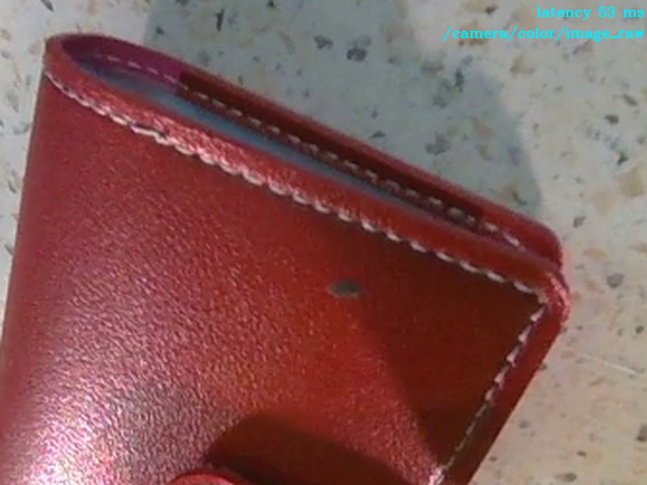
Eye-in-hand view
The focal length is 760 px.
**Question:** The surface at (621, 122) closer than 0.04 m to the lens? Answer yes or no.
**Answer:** No.

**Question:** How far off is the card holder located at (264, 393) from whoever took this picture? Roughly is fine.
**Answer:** ~0.10 m.

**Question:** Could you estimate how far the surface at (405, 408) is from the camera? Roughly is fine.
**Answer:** ~0.09 m.

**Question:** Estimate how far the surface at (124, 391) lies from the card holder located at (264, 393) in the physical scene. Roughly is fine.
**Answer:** ~0.02 m.

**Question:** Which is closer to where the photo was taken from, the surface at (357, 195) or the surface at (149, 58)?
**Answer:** The surface at (357, 195).

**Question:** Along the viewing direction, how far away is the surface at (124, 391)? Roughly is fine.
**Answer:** ~0.10 m.

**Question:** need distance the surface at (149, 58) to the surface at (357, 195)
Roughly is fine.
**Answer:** ~0.04 m.

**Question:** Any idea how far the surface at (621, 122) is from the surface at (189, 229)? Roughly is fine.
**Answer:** ~0.05 m.

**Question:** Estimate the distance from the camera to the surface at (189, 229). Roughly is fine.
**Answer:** ~0.09 m.

